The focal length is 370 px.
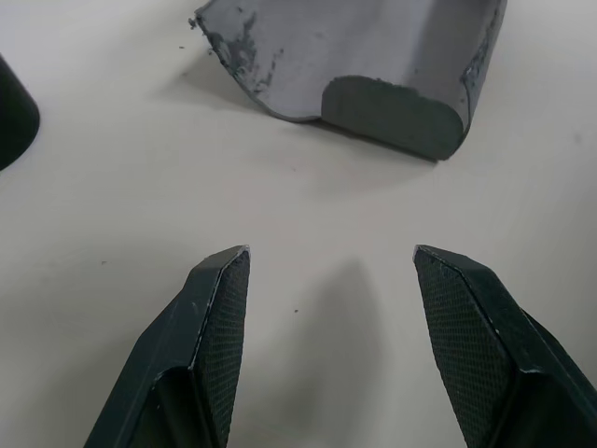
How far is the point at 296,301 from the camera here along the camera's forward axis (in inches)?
4.76

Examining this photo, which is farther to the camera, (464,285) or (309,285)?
(309,285)

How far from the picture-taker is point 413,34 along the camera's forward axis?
0.18 meters

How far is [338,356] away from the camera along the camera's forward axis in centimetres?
11.1

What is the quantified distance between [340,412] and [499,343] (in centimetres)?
5.7

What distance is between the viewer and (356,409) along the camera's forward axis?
103 millimetres

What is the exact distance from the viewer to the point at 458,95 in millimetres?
139

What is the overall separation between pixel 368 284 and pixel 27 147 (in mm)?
168

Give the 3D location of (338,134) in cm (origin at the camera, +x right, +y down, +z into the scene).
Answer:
(1.8, -4.0, 16.4)

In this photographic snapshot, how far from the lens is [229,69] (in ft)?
0.51

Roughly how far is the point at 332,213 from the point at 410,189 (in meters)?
0.03

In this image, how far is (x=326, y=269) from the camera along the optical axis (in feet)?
0.42

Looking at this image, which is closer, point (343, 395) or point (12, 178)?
point (343, 395)

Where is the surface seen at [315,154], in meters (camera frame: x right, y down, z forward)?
(0.007, -0.031, 0.158)

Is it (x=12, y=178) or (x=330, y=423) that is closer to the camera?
(x=330, y=423)

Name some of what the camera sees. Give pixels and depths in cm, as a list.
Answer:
- case (373, 56): 18.0 cm

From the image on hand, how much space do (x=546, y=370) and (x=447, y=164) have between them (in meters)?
0.11

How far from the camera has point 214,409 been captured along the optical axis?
2.58 inches
